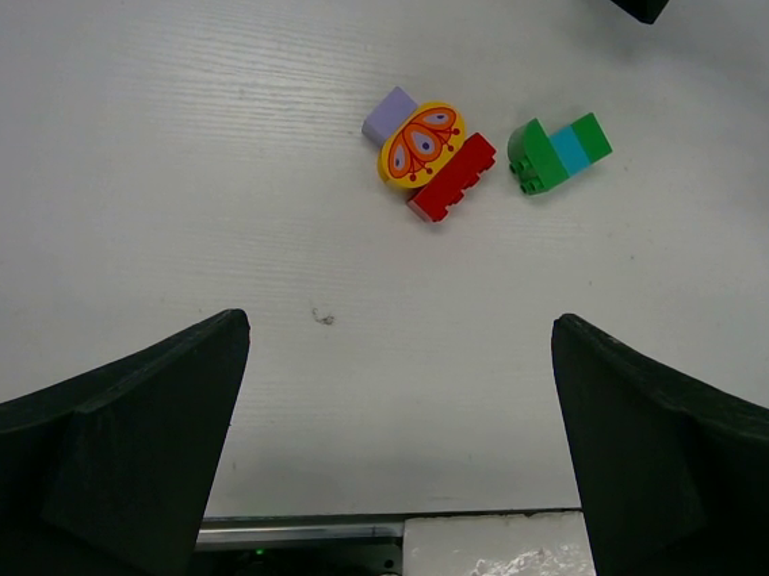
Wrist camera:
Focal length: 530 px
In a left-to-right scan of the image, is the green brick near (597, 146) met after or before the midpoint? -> after
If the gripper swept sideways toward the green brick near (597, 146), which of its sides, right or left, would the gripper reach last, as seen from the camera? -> right
